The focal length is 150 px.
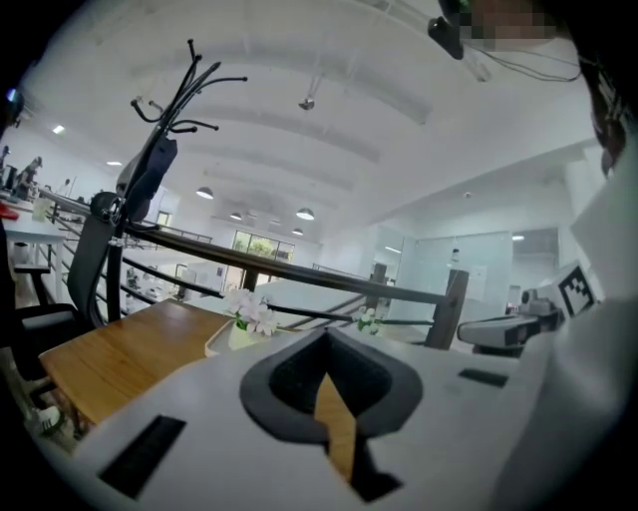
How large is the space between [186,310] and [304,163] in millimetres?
4021

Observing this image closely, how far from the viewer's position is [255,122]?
2445 millimetres

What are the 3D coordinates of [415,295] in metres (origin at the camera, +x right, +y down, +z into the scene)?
(0.637, 0.277, 0.898)

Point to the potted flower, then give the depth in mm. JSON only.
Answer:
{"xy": [249, 311], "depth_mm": 339}

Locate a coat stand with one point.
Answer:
(150,169)

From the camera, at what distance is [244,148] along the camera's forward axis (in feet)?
10.468

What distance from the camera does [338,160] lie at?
3.253m

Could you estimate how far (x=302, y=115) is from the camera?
2.253 m

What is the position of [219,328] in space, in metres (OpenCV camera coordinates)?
(-0.366, 0.269, 0.454)

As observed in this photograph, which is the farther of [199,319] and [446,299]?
[446,299]

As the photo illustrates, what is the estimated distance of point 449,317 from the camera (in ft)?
3.411

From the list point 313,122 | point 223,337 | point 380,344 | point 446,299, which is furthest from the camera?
point 313,122

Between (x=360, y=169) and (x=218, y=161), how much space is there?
406.5 centimetres

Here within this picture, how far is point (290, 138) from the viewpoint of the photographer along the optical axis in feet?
9.288

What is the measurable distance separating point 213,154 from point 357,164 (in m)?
3.985

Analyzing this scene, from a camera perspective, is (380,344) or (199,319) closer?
(380,344)

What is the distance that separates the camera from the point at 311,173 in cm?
384.6

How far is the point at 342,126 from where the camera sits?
7.770 feet

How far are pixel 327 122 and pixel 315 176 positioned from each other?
162.8 centimetres
